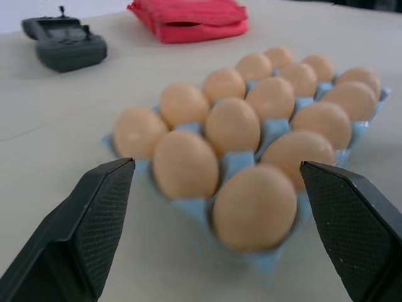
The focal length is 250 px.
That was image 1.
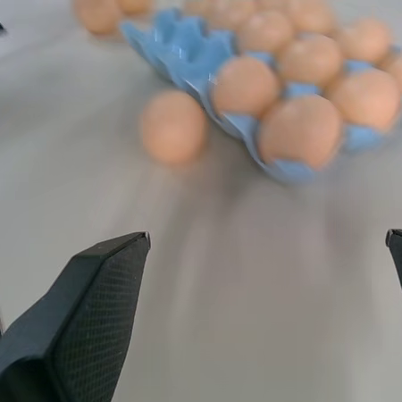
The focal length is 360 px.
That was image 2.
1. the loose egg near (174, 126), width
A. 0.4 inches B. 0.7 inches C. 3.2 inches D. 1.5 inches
D
